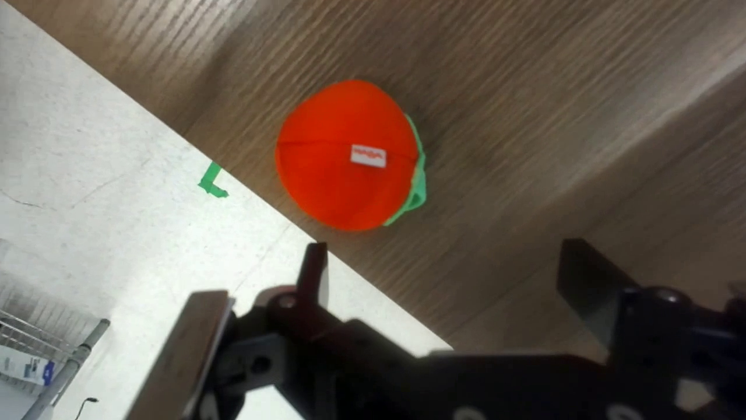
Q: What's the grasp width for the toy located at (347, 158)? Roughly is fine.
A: 2 inches.
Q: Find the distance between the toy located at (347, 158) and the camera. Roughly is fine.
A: 5 inches.
